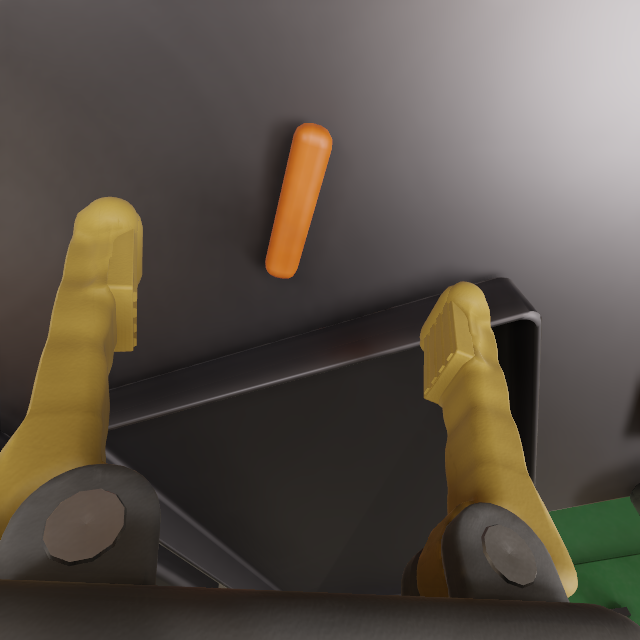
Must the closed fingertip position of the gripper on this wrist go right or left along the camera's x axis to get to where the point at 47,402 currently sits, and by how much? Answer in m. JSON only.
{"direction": "left", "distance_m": 0.038}

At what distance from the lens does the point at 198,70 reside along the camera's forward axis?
164 millimetres

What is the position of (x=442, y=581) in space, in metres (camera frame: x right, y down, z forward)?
(0.021, 0.044, 0.065)

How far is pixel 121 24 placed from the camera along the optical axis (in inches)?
6.05

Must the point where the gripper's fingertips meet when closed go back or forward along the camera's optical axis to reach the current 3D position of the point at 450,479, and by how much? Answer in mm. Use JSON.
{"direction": "back", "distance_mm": 42}

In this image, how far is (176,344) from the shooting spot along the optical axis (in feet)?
0.853

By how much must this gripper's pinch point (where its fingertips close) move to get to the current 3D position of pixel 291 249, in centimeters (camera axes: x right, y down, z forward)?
(-0.7, -2.2, 6.5)

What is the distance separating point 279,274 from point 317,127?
0.246ft

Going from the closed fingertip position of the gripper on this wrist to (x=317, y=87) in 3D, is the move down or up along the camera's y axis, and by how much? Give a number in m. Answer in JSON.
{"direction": "up", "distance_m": 0.088}

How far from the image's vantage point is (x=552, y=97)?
6.99 inches

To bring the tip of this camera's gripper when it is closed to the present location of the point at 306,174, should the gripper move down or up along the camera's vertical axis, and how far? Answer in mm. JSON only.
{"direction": "up", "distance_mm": 52}

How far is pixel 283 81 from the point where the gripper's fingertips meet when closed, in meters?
0.096

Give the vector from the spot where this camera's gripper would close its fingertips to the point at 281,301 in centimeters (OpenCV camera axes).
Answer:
(-1.7, 0.3, 10.7)

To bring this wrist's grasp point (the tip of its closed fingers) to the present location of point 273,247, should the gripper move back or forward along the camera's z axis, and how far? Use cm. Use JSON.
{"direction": "forward", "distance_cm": 6.6}

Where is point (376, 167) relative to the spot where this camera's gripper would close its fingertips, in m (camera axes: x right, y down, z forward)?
(0.036, -0.062, 0.059)

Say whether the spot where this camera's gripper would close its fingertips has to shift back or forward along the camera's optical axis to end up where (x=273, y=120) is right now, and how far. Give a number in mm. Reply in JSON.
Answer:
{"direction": "forward", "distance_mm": 43}

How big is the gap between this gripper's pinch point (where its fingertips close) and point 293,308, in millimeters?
112

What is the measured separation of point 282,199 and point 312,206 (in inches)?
0.59

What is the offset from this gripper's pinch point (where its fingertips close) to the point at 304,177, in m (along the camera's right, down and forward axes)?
(0.000, -0.051, 0.042)

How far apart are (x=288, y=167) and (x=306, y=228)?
0.101ft
